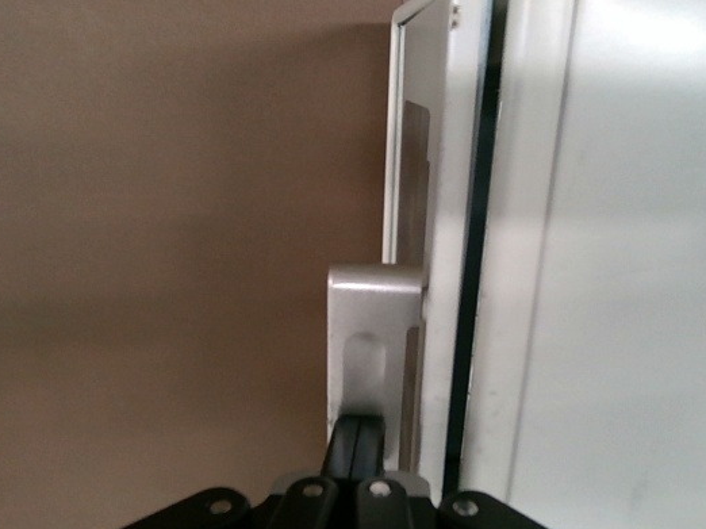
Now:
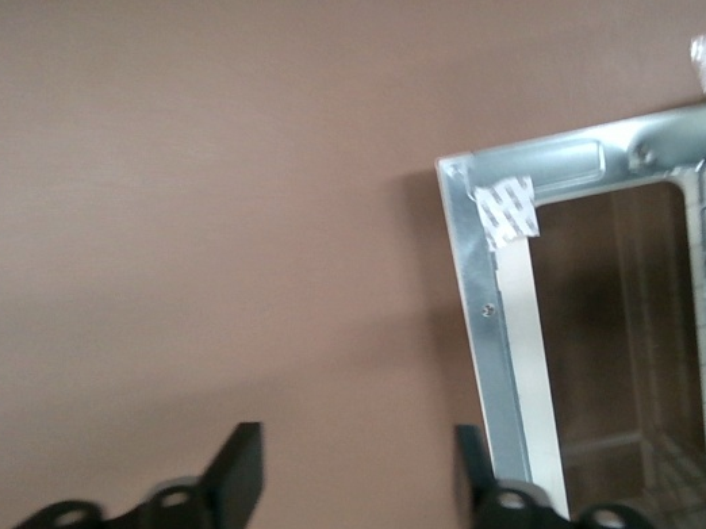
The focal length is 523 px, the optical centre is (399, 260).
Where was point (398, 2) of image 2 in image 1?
out of view
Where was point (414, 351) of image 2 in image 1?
[51, 226]
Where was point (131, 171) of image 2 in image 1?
out of view
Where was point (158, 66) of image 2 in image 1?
out of view
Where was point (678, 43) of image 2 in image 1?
out of view
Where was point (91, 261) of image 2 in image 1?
out of view
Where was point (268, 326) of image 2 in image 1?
out of view
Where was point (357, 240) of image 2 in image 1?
out of view
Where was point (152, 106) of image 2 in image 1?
out of view
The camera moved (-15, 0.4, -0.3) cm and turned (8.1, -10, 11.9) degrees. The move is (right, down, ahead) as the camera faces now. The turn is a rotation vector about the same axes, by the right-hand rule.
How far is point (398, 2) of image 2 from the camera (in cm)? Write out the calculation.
Same point in image 1: out of view, so can't triangulate
Depth ≈ 29.2 cm
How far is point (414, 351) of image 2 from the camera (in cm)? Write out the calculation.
Same point in image 1: (51, 226)
Lens distortion: small
Without the rotation = (51, 226) rotated by (-8.1, 10, -11.9) degrees = (175, 357)
Parallax in x = 175 - 414 = -239 px
Pixels from centre = 175 - 399 = -224 px
Depth = (focal length · move right - pixels from centre · move ahead) / parallax = (523 · (-15) - (-224) · (-0.3)) / (-239) = (-7845 - 67.2) / (-239) = -7912.2 / (-239) = 33.1 cm
